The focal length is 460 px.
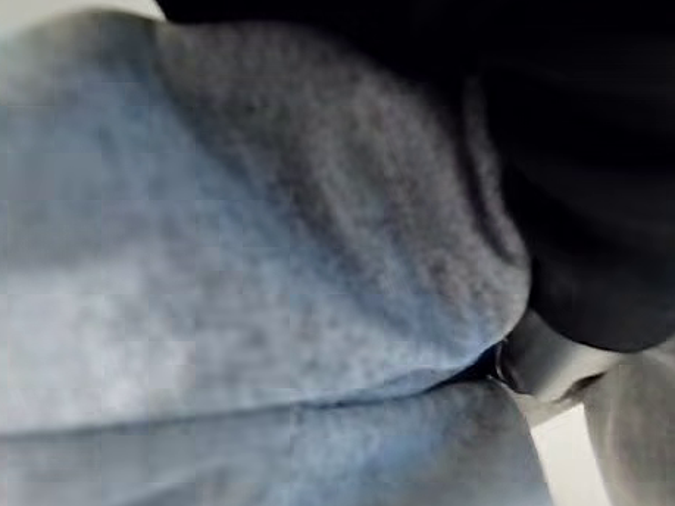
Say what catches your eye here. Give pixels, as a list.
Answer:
- cloth (209, 330)

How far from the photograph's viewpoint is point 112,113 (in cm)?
6.8

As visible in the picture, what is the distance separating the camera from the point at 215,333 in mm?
65

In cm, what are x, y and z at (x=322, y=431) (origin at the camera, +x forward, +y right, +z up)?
(6.9, -0.2, -2.7)

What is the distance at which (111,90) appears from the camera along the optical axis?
0.069 m

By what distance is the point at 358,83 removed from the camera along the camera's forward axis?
0.221 ft

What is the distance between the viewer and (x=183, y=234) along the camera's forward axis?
66 millimetres

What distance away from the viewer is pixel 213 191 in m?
0.069

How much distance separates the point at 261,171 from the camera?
7.1cm

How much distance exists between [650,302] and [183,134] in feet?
0.232

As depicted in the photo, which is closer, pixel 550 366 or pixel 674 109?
pixel 674 109

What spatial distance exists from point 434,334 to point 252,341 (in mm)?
26

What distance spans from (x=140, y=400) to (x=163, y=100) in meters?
0.042

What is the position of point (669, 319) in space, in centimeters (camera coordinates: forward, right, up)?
(6.1, 4.8, -0.9)

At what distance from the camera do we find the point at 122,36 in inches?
2.86

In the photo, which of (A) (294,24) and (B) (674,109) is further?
(A) (294,24)

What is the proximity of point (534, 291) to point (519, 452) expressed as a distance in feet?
0.104
